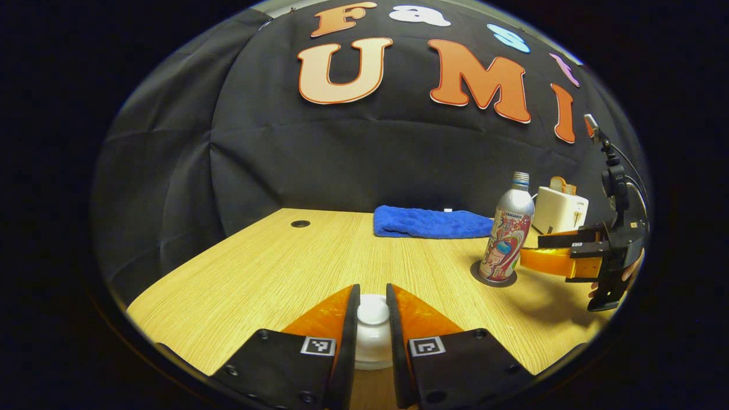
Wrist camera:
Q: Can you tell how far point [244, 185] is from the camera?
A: 56.8 centimeters.
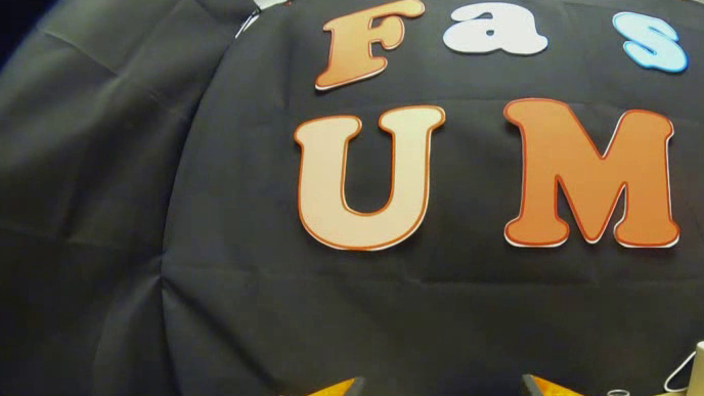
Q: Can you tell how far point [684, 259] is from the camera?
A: 34.1 centimeters.
